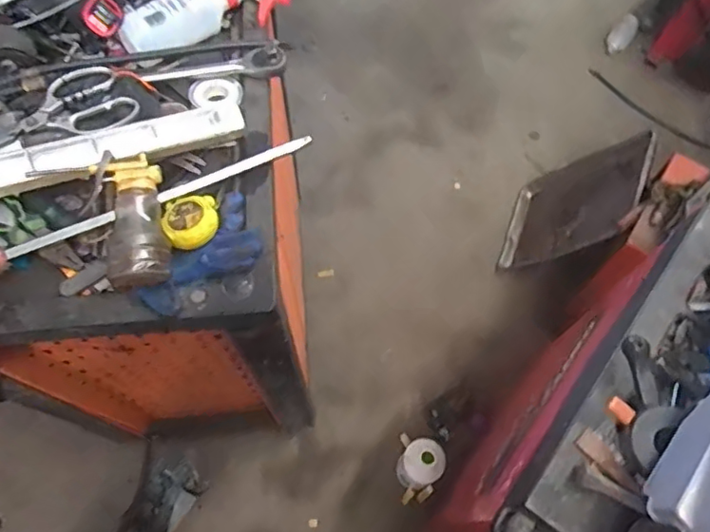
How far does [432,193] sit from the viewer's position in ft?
6.17

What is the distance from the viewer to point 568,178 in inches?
67.75

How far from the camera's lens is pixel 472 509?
1430mm

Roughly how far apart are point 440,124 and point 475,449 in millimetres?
1080

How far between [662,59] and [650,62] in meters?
0.04

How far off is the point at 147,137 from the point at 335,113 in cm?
144.2

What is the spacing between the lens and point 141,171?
65.3 cm

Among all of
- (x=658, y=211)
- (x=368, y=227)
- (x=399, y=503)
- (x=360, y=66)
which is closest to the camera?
(x=658, y=211)

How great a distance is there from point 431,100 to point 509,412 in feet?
3.68

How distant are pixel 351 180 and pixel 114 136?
122.7cm

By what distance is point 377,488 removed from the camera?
4.840ft

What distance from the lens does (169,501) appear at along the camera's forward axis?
1.44 m

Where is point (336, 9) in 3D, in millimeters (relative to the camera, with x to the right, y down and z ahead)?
(-68, -968, 2150)

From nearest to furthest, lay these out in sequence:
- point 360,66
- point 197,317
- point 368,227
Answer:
point 197,317, point 368,227, point 360,66

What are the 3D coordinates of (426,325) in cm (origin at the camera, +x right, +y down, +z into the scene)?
(21.6, 18.0, 172.9)

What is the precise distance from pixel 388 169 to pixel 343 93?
412mm

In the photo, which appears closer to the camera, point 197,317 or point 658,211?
point 197,317

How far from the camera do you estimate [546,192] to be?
179.7cm

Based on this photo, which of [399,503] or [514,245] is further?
[514,245]

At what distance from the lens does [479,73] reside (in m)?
2.11

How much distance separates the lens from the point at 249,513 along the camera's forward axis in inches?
57.32

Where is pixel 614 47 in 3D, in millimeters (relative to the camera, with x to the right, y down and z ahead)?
(958, -805, 2110)
